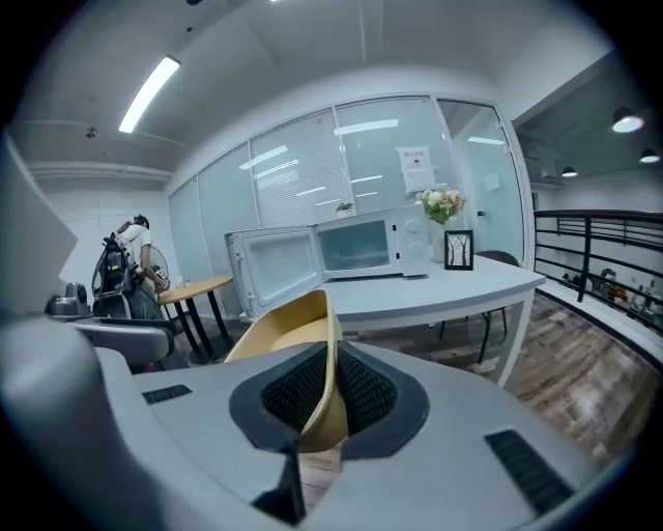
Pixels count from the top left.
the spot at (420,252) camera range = 48.6 cm.
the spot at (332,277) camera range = 67.2 cm.
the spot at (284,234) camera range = 50.6 cm.
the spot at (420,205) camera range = 45.7 cm.
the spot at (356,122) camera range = 128.1 cm.
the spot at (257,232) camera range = 41.6 cm.
